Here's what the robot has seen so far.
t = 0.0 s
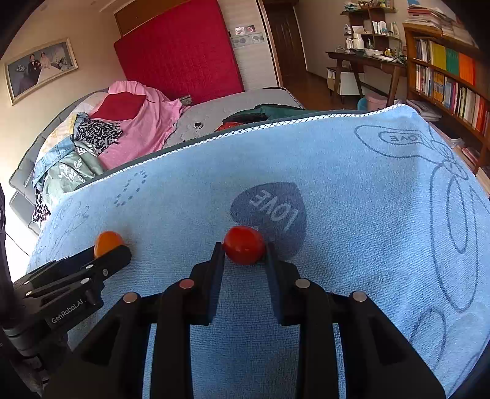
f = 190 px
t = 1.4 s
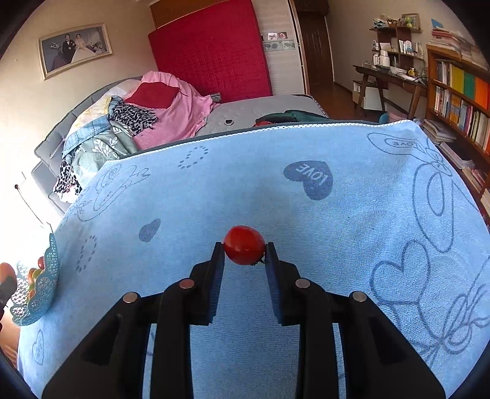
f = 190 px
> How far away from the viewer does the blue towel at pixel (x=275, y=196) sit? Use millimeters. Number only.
215
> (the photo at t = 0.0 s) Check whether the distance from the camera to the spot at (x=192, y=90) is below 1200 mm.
No
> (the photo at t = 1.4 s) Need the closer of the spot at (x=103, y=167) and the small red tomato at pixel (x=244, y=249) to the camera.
small red tomato at pixel (x=244, y=249)
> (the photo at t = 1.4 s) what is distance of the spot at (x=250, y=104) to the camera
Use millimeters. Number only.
1719
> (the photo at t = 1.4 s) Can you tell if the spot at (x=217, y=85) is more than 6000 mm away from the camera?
No
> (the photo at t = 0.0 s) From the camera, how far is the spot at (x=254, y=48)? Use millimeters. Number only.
2186
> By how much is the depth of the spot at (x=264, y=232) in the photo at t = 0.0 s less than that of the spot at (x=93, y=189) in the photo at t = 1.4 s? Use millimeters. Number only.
201
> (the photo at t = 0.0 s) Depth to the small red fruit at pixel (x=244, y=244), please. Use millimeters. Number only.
113
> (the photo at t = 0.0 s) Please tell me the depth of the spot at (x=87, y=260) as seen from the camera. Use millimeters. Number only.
135
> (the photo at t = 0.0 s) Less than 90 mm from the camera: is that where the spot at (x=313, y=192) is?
No
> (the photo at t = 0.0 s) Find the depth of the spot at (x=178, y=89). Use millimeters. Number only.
2363
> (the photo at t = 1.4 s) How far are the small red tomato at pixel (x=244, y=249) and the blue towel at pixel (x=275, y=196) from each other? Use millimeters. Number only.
114
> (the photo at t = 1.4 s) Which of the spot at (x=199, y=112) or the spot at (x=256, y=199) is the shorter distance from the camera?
spot at (x=256, y=199)
